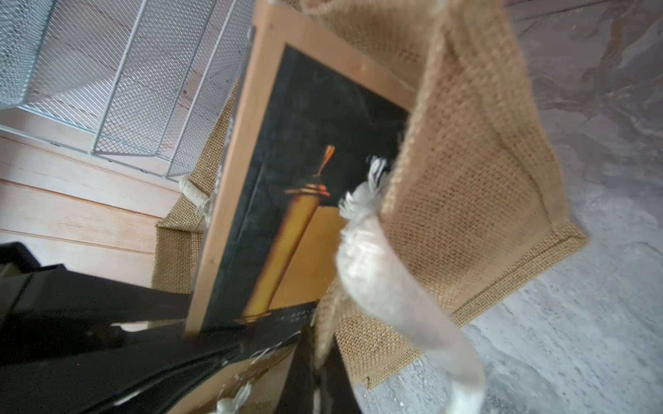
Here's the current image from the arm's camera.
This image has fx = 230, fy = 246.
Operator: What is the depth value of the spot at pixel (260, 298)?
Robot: About 9.1 cm from the camera.
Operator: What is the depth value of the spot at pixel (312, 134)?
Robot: About 6.3 cm from the camera.
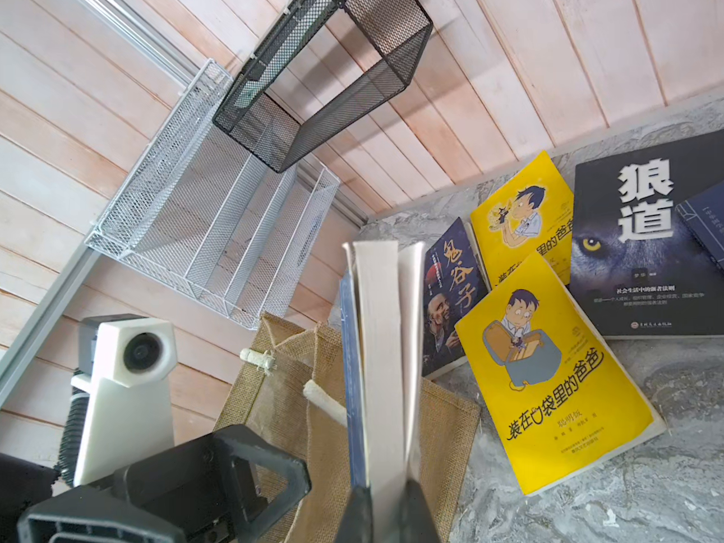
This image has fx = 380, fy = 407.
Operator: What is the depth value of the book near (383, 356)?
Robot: About 8.8 cm from the camera.
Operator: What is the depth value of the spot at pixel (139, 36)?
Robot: About 71.4 cm from the camera.
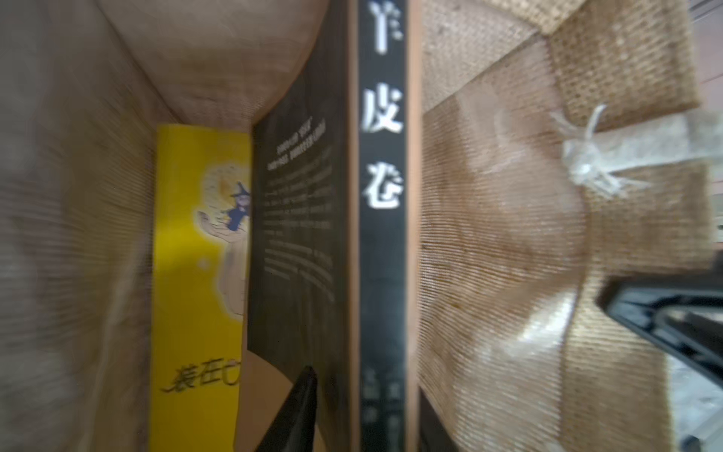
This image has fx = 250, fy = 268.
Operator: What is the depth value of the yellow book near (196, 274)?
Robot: About 18.7 cm from the camera.
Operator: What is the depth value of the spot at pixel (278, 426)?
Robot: About 6.3 cm from the camera.
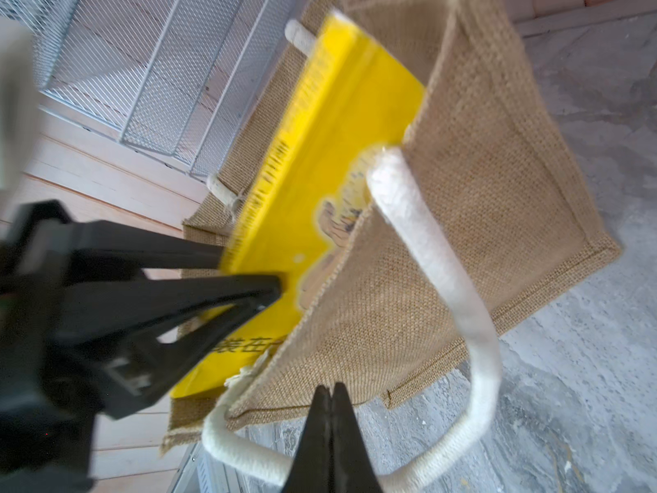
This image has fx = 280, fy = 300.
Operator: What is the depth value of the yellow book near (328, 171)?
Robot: About 10.6 cm from the camera.
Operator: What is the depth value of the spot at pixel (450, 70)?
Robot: About 7.2 cm from the camera.
